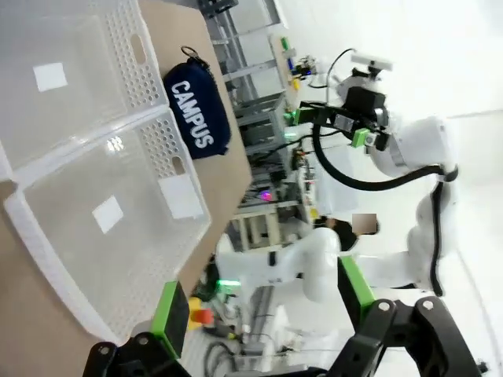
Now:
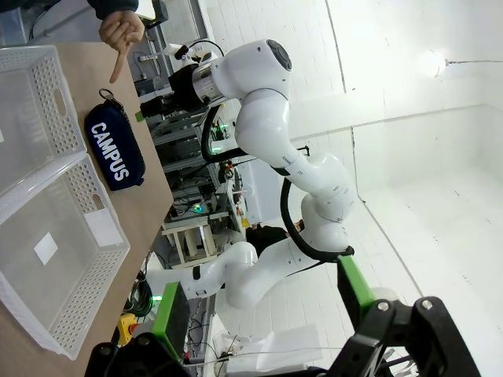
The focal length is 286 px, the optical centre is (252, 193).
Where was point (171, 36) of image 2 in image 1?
[242, 21]
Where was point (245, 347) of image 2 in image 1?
[308, 343]
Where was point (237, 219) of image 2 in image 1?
[306, 209]
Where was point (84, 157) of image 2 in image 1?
[165, 112]
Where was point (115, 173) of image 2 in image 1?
[196, 139]
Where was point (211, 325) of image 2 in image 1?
[275, 316]
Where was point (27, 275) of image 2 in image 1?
[82, 243]
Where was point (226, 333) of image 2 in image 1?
[289, 326]
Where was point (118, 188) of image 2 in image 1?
[198, 157]
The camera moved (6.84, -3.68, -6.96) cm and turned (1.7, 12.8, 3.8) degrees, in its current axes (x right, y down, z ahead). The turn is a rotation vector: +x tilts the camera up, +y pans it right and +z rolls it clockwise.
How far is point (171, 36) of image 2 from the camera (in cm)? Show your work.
Same point in image 1: (242, 21)
Lens distortion: too large to triangulate
Depth by eye ≈ 350.6 cm
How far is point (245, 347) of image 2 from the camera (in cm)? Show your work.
Same point in image 1: (308, 343)
Lens distortion: too large to triangulate
Depth by eye ≈ 113.7 cm
